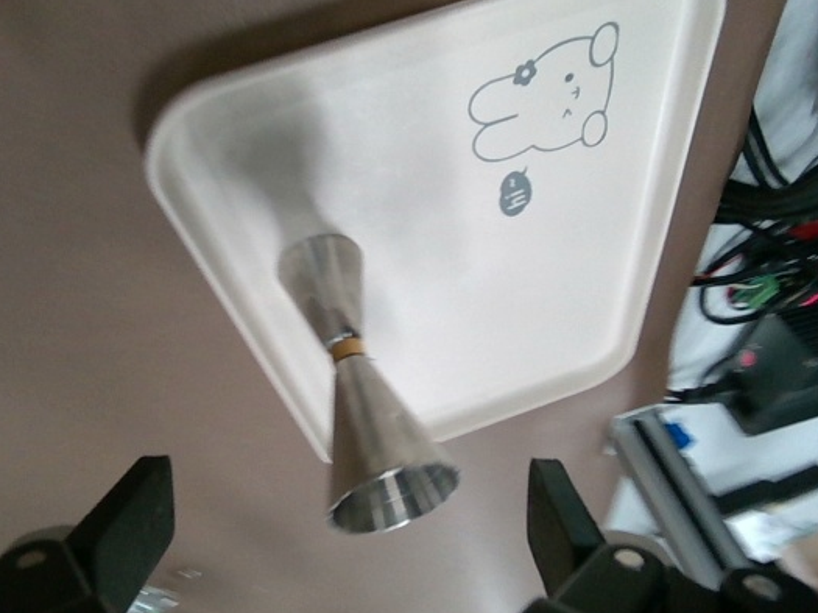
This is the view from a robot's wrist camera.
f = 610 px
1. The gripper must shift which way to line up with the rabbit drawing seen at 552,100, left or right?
Right
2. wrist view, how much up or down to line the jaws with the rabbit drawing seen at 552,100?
Up 12.2 cm
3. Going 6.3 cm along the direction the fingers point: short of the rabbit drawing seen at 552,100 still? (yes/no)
Yes
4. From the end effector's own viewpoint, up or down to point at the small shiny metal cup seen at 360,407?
Up
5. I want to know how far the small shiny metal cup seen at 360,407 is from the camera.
Approx. 20.6 cm
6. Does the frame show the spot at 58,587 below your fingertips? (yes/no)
Yes
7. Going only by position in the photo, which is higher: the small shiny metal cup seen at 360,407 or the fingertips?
The small shiny metal cup seen at 360,407
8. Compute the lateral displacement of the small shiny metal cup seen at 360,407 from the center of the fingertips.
Right 0.1 cm
